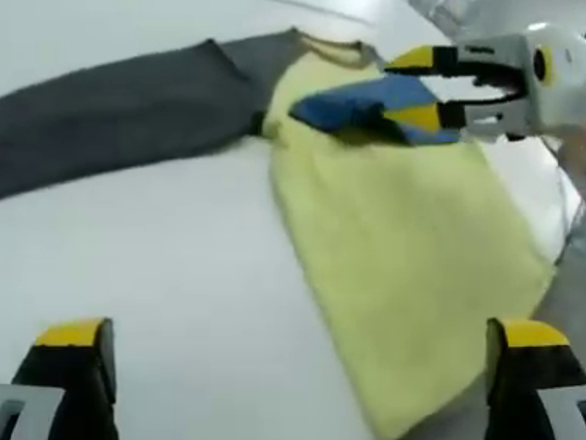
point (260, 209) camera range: 224 millimetres
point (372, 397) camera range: 179 millimetres
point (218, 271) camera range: 188 millimetres
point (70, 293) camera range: 143 millimetres
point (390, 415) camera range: 175 millimetres
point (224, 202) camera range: 215 millimetres
